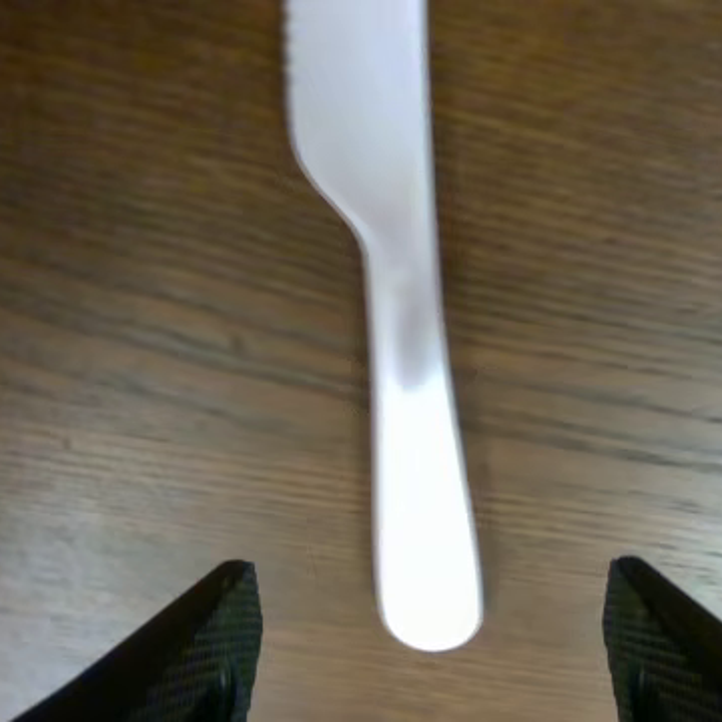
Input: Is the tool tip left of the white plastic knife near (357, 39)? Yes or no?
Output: No.
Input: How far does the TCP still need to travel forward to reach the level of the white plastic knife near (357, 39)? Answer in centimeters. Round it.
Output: Around 5 centimeters.
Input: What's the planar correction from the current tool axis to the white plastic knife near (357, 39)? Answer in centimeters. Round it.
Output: Left 1 centimeter / up 7 centimeters.
